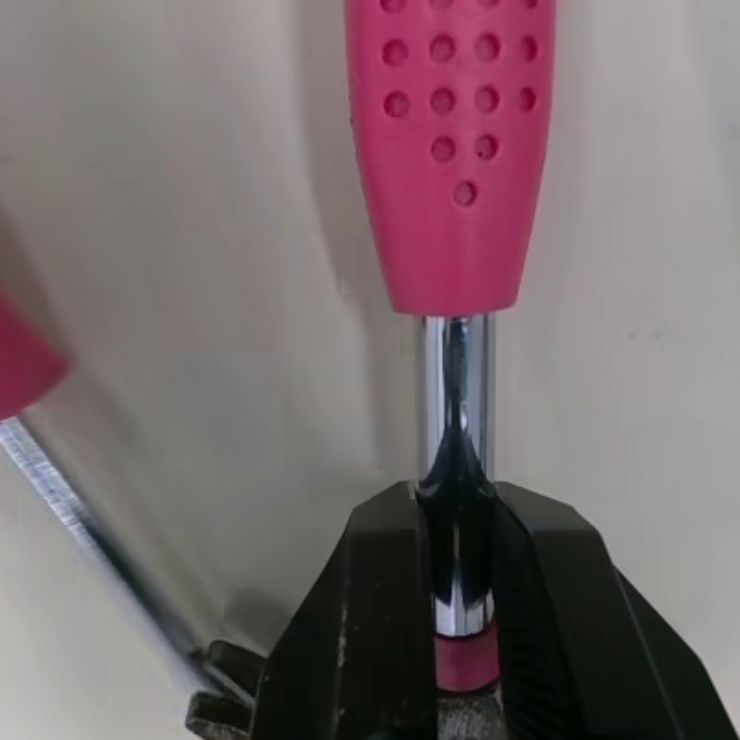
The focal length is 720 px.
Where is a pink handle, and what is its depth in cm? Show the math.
Pixel: (450, 74)
Endpoints: (360, 157), (542, 157)
Size in pixels = 542 − 360 = 182 px
True size ≈ 1.9 cm
Distance = focal length × true size ÷ size in pixels = 720 × 1.9 ÷ 182 = 7.5 cm
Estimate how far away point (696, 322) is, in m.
0.093
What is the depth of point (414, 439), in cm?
9.8
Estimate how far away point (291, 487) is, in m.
0.100
